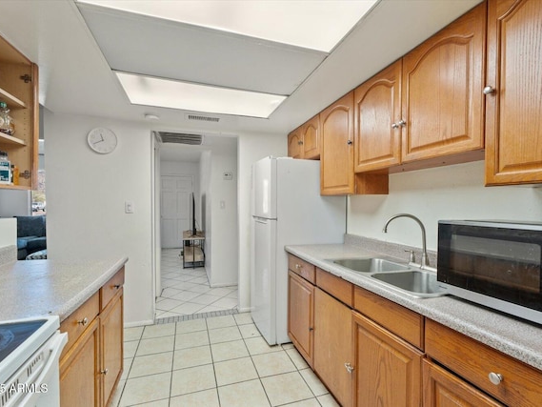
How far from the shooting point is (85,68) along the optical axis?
1.65 m

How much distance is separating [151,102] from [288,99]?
116 cm

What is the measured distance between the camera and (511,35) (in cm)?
95

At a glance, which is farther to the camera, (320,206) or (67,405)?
(320,206)

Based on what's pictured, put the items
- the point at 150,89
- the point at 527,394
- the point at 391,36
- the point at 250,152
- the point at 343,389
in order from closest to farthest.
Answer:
1. the point at 527,394
2. the point at 391,36
3. the point at 343,389
4. the point at 150,89
5. the point at 250,152

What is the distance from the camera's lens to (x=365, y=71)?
162 centimetres

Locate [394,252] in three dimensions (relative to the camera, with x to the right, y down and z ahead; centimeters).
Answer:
(86, 34, 188)

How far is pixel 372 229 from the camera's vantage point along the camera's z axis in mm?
2162

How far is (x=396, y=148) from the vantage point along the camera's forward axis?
150 cm

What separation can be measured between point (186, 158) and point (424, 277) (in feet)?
17.9

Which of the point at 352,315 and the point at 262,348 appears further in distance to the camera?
the point at 262,348

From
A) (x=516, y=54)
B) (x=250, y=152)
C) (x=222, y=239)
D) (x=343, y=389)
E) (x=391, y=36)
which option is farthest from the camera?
(x=222, y=239)

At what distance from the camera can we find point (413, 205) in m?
1.77

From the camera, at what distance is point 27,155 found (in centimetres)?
161

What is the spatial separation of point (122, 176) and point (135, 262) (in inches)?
32.9

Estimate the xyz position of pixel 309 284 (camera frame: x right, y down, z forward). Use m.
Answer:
(0.28, 0.58, 1.95)

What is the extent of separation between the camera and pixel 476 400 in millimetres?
808

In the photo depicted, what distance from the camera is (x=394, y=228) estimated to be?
193 cm

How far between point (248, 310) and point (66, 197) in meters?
2.08

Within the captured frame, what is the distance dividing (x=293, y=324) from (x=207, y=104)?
201cm

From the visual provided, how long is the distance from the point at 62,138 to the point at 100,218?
2.55ft

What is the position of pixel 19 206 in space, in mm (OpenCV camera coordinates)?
(-4937, 57, 5664)

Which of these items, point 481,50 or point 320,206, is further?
point 320,206
